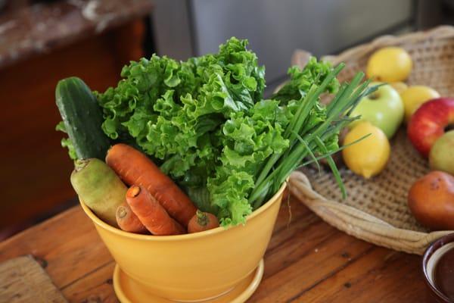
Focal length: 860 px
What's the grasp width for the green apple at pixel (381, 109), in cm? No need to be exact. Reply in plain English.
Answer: For the green apple at pixel (381, 109), the width is 7cm.
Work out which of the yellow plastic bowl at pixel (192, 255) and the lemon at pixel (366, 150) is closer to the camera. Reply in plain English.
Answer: Between the lemon at pixel (366, 150) and the yellow plastic bowl at pixel (192, 255), the nearer to the camera turns out to be the yellow plastic bowl.
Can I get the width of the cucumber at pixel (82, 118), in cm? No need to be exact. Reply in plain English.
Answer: The width of the cucumber at pixel (82, 118) is 5cm.
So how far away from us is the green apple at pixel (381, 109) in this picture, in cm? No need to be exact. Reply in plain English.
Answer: The green apple at pixel (381, 109) sits 124cm from the camera.
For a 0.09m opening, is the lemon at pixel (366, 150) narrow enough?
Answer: Yes.
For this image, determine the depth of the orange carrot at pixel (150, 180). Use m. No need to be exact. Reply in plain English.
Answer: The distance from the camera to the orange carrot at pixel (150, 180) is 0.94m.
